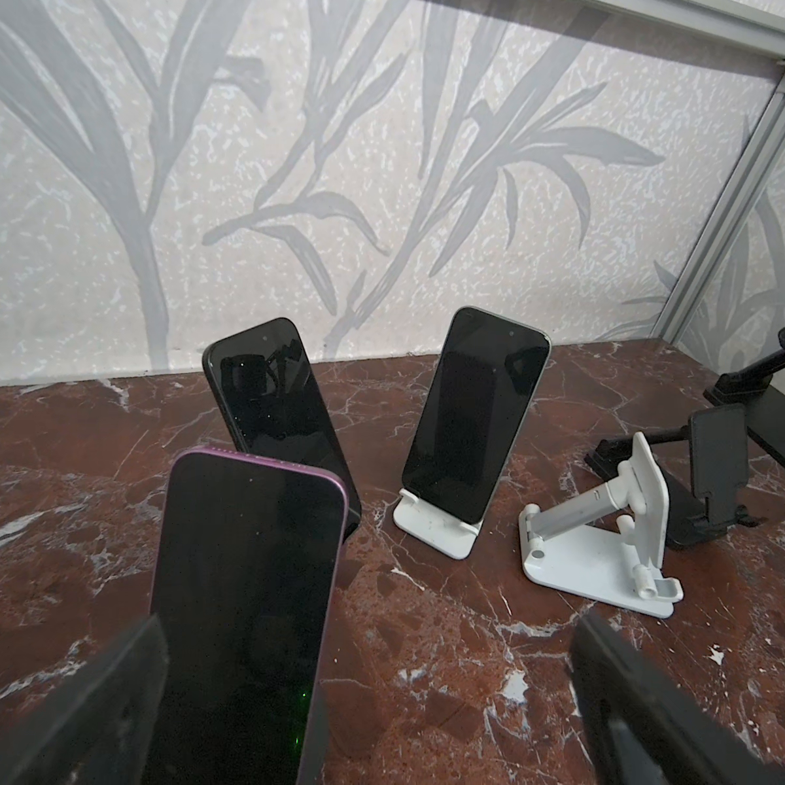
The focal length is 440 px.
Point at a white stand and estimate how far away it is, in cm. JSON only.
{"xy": [590, 562], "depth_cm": 34.7}
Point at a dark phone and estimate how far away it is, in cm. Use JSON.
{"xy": [259, 371], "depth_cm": 26.6}
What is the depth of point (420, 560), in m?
0.338
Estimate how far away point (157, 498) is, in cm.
35.1
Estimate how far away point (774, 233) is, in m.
0.640
